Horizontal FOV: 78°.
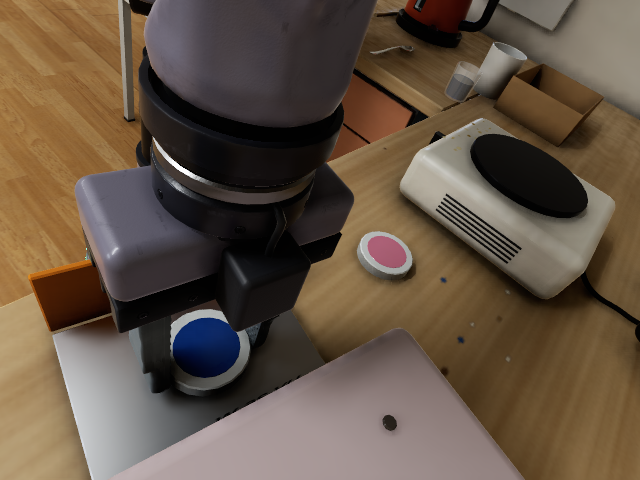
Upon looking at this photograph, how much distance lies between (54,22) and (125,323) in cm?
270.2

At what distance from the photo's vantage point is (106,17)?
2355 millimetres

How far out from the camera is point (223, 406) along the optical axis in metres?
0.27

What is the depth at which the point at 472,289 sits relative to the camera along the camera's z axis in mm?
437

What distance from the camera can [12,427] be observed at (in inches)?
9.52

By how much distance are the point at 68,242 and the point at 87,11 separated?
1.81 meters

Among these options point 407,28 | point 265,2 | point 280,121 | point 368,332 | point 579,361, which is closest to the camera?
point 265,2

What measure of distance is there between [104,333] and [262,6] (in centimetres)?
26.3

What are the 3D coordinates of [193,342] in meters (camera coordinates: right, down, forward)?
(-0.086, 0.069, 0.270)

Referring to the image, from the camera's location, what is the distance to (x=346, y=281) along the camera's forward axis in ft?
1.29

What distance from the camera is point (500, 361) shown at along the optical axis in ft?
1.25

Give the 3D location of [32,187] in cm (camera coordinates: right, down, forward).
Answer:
(-99.8, -18.2, 138.1)

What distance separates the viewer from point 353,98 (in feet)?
2.95

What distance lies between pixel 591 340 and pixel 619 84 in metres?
0.96

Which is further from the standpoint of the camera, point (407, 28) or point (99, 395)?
point (407, 28)

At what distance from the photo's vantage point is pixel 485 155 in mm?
477

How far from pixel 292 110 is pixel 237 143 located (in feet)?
0.06

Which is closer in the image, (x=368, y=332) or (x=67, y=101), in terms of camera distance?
(x=368, y=332)

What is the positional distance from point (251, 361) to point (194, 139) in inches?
8.57

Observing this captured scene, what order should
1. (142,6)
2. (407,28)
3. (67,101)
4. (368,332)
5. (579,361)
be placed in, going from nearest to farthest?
1. (368,332)
2. (579,361)
3. (142,6)
4. (407,28)
5. (67,101)

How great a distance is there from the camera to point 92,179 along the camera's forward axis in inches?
5.87

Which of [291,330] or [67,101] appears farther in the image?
[67,101]

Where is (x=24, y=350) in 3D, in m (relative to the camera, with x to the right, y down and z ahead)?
(-0.202, 0.076, 0.272)
